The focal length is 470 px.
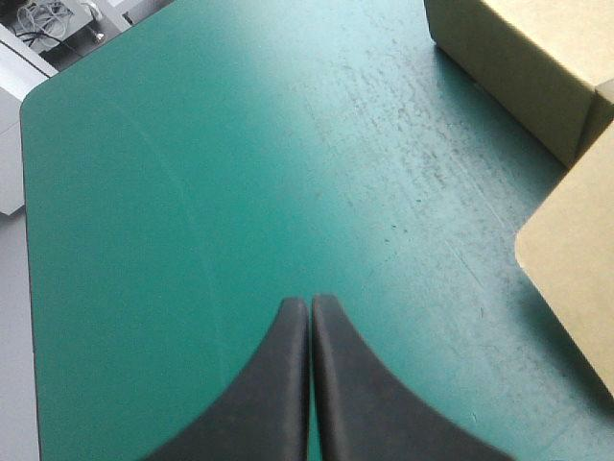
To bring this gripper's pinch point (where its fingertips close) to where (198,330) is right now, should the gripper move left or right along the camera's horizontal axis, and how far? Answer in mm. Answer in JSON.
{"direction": "left", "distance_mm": 95}

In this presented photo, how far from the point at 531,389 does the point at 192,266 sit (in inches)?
11.59

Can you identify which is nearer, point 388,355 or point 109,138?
point 388,355

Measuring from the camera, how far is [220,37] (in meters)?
0.570

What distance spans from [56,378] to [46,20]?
1.901m

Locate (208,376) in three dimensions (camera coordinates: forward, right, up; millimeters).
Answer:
(398, -79, -141)

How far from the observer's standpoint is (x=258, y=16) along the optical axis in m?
0.562

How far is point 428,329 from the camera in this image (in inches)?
13.86

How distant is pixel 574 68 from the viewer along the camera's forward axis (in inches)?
11.59

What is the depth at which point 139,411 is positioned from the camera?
406mm

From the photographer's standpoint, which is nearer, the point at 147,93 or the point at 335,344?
the point at 335,344

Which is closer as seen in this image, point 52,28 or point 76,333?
point 76,333

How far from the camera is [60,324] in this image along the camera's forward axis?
1.550ft

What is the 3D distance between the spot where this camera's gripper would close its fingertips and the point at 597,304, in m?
0.219

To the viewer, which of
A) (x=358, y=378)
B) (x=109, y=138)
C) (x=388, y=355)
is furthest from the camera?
(x=109, y=138)

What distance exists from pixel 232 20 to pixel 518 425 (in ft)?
1.659

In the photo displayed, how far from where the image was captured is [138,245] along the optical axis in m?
0.481

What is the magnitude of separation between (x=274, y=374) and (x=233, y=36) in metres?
0.539

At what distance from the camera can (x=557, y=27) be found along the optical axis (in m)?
0.312

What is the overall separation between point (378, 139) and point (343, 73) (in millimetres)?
91

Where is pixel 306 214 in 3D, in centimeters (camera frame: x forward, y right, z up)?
(42.8, 0.2, -0.7)

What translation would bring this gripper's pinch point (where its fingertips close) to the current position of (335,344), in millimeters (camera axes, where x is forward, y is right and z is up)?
(-29, 4, 5)

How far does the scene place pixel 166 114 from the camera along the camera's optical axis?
0.546m

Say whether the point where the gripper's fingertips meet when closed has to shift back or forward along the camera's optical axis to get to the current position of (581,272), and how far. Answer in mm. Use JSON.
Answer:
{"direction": "forward", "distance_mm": 151}

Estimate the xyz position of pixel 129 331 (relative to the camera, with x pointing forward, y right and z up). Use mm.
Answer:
(442, -162, -116)

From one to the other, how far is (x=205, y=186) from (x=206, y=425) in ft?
1.402

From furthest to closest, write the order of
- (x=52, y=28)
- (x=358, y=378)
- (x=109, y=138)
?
1. (x=52, y=28)
2. (x=109, y=138)
3. (x=358, y=378)
